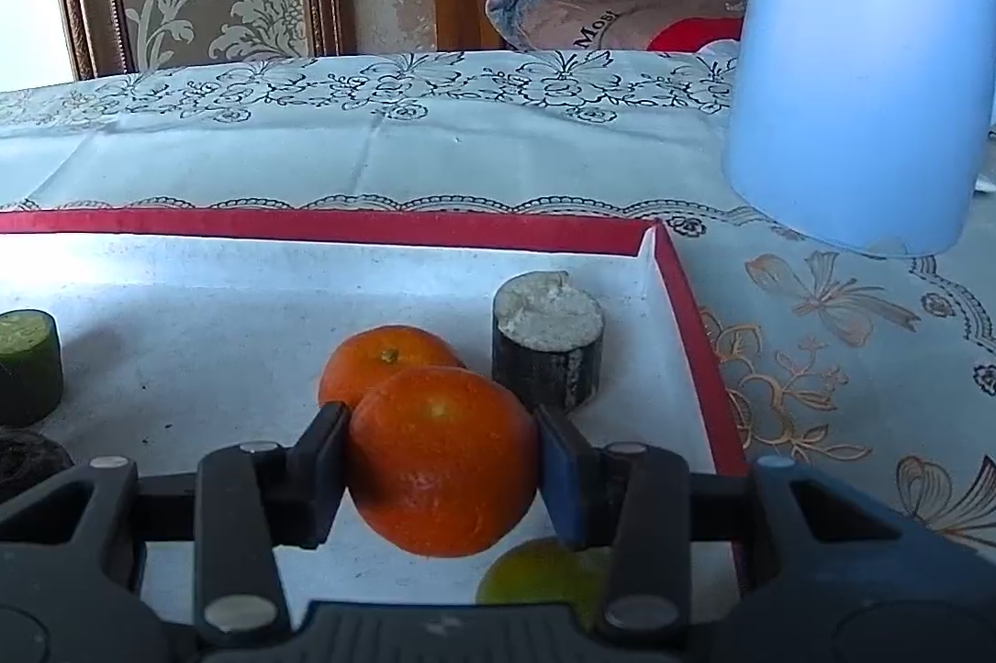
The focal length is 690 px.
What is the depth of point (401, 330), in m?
0.194
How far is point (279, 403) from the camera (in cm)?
21.6
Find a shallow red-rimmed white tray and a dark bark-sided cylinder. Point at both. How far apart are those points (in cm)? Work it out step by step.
Shallow red-rimmed white tray: at (198, 325), depth: about 25.1 cm
Dark bark-sided cylinder: at (545, 321), depth: about 20.1 cm
Gap in the image plane: about 12.4 cm
Depth gap = 25.1 - 20.1 = 5.0 cm
Straight-line distance = sqrt(gap in the image plane^2 + depth gap^2) = sqrt(12.4^2 + 5.0^2) = 13.4 cm
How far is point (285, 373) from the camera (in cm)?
22.8
